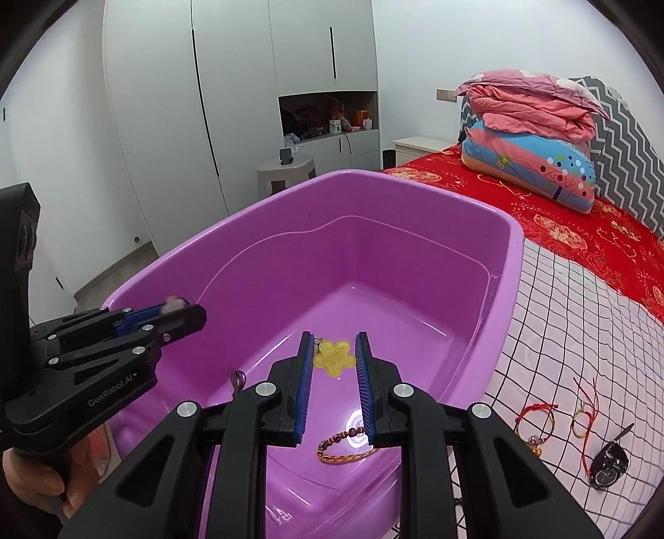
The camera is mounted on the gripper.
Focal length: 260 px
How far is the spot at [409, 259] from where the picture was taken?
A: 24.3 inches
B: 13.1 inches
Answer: B: 13.1 inches
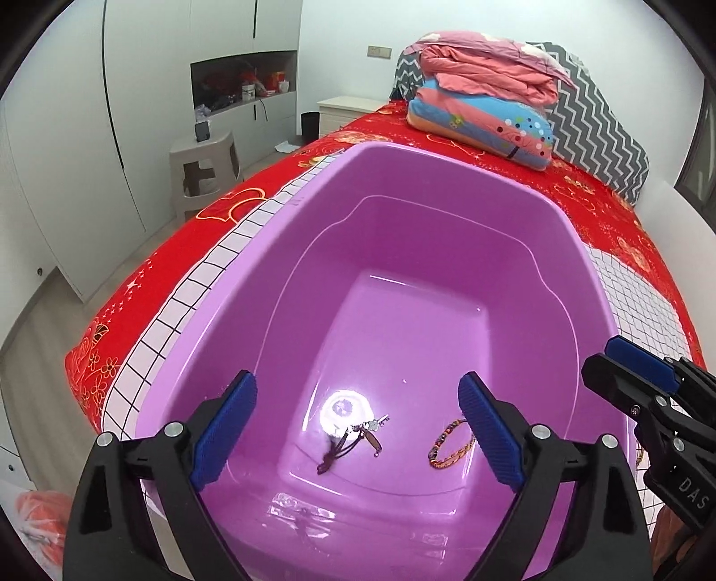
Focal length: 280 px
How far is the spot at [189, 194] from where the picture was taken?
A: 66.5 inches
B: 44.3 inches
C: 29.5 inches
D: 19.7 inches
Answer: B: 44.3 inches
